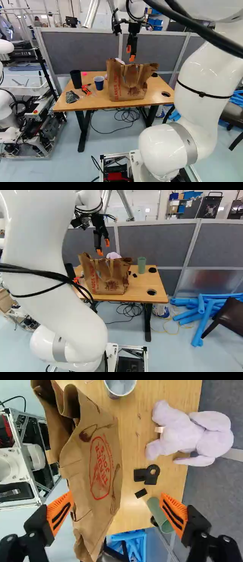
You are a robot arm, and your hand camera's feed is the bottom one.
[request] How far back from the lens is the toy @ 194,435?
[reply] 39.9 centimetres.
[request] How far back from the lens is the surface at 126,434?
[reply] 47.3 centimetres.
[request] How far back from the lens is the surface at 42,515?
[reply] 8.8 centimetres.
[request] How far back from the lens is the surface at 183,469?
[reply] 58.3 centimetres.
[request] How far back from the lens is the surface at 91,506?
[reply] 24.8 centimetres.
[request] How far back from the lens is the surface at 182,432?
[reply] 38.7 centimetres.
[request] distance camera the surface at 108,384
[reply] 38.4 centimetres.
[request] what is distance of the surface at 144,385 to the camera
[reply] 42.3 centimetres.
